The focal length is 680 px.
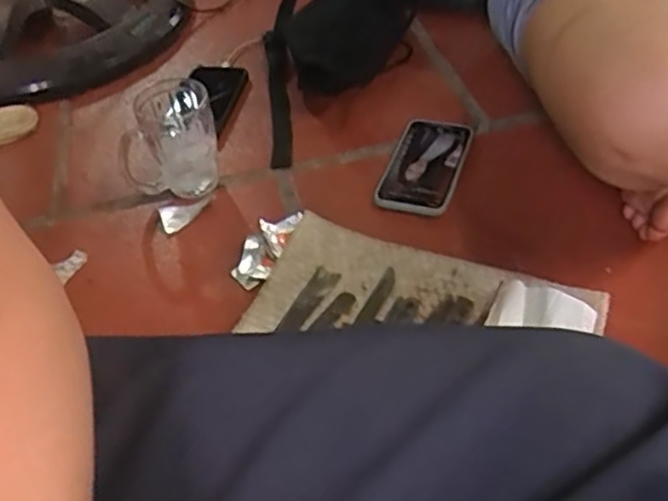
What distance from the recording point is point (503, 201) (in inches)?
29.77

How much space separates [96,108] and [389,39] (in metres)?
0.40

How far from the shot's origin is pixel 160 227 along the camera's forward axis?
729 mm

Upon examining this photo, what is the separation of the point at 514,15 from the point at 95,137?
0.53 metres

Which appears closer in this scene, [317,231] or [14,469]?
[14,469]

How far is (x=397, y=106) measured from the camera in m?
0.83

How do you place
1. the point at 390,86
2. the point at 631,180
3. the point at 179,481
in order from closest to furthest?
1. the point at 179,481
2. the point at 631,180
3. the point at 390,86

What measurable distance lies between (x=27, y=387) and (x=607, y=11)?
1.843 feet

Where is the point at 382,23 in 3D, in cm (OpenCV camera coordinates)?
(6.5, -30.8, 91.6)

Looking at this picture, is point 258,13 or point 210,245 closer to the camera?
point 210,245

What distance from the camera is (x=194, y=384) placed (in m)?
0.30

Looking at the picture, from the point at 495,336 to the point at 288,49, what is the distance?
66.7cm

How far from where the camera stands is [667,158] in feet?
1.69

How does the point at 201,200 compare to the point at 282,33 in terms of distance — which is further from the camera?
the point at 282,33

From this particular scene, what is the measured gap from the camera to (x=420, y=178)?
745mm

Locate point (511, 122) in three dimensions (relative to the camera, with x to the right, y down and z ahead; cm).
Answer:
(21.2, -15.3, 80.5)

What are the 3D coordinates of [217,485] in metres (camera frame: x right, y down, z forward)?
(-0.048, 0.096, 0.278)

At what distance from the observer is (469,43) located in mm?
930

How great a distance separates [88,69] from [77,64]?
0.02 meters

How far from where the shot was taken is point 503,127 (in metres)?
0.80

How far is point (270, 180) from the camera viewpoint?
775 millimetres

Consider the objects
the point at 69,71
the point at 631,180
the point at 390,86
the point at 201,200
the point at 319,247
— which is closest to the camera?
the point at 631,180

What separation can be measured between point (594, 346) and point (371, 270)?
1.180ft
